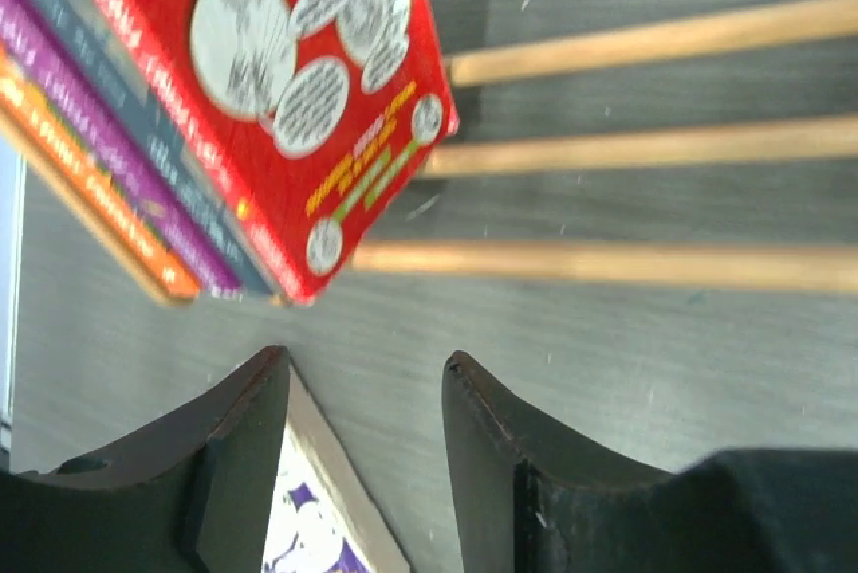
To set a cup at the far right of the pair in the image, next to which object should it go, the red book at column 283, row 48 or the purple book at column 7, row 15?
the red book
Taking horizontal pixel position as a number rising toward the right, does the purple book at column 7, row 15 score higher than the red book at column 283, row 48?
no
